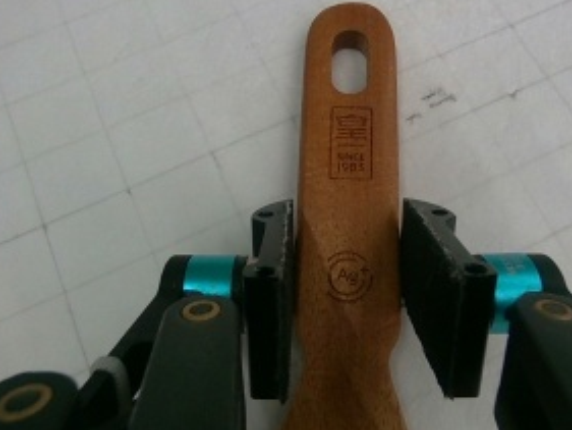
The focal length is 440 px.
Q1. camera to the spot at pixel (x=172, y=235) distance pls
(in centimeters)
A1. 11.7 centimeters

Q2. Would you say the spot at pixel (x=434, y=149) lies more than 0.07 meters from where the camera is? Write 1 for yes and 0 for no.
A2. 1

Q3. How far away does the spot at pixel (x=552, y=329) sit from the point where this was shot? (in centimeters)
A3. 5.9 centimeters

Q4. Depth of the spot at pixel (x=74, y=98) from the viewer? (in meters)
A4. 0.130 meters

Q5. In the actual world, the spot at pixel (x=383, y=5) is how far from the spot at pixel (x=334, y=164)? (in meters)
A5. 0.062 meters

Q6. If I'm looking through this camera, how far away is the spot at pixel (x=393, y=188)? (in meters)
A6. 0.097 meters

